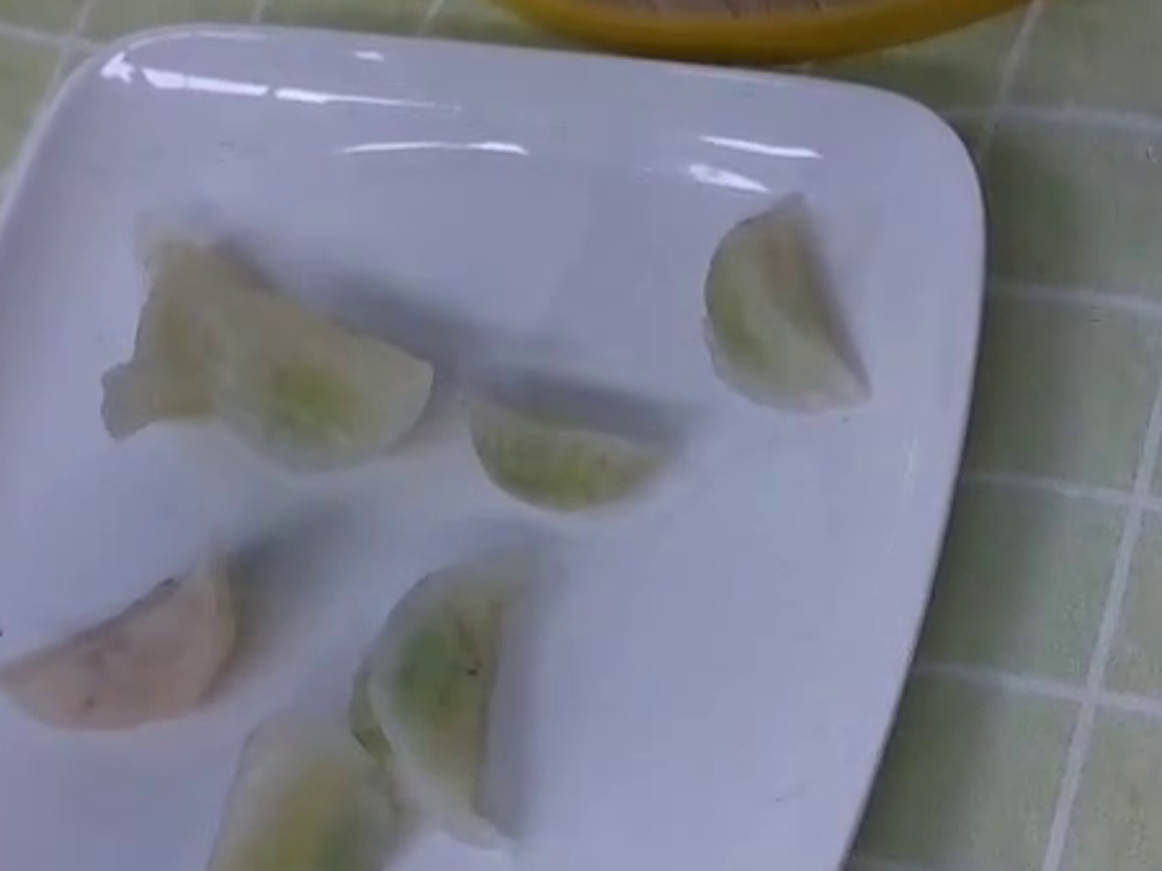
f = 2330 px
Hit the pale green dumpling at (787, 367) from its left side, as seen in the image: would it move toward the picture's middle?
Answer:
no
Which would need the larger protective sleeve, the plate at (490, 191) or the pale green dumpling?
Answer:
the plate
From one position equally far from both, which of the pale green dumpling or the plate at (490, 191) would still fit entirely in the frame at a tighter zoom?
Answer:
the pale green dumpling
